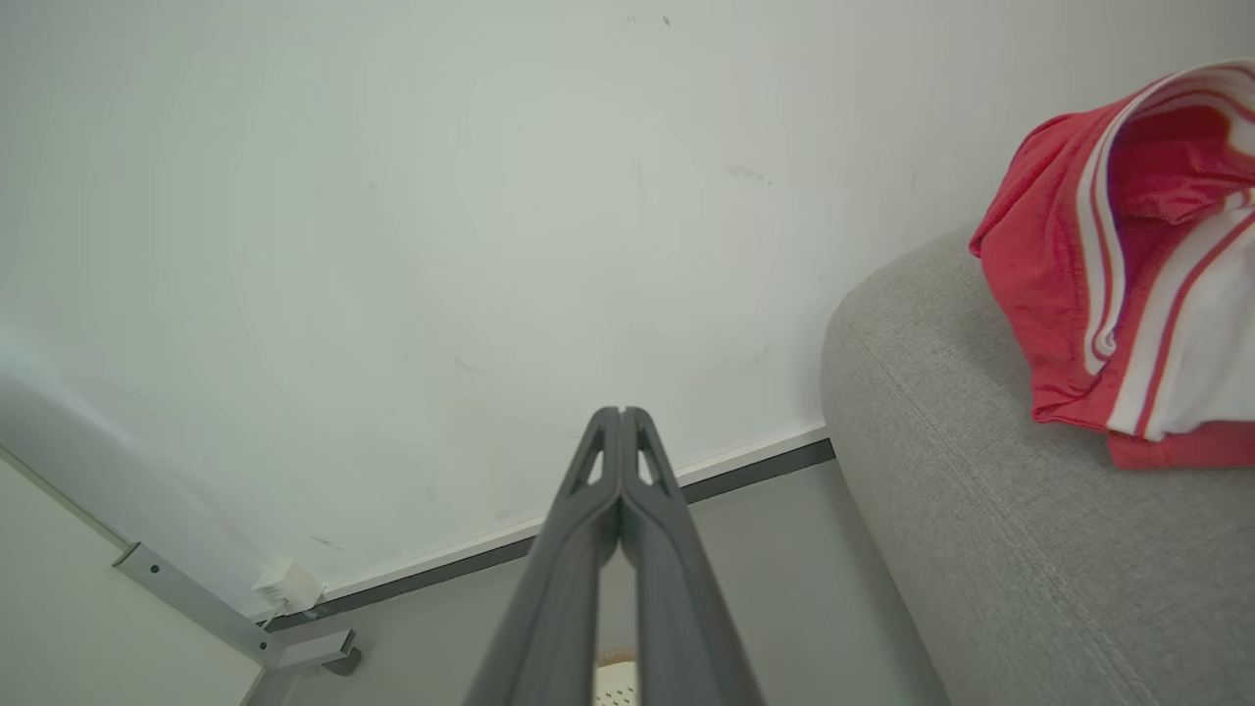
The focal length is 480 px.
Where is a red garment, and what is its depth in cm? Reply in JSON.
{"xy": [1113, 243], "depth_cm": 18.7}
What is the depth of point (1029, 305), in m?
0.22
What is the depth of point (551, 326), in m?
0.62
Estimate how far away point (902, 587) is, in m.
0.36
